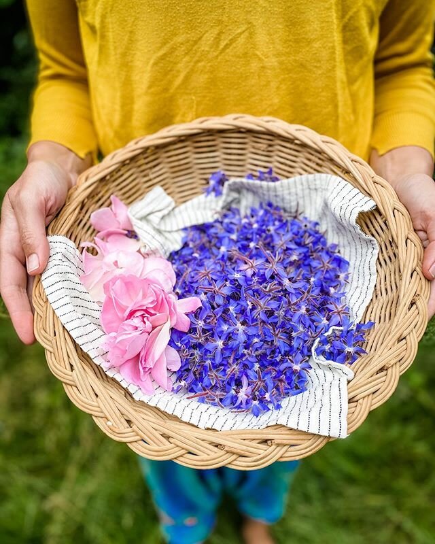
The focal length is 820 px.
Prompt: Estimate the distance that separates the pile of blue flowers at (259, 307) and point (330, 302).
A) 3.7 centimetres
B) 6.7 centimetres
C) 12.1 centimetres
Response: B)

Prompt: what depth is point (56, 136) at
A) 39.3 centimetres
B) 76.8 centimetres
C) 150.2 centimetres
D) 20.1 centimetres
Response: B)

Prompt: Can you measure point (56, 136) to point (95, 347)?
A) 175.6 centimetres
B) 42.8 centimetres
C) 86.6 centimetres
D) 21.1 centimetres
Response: D)

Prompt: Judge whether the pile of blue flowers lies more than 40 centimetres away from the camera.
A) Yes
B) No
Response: A)

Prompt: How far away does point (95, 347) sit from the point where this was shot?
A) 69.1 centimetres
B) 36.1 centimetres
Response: A)

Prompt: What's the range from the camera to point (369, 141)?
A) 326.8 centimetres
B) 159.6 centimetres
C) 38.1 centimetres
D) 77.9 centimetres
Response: D)

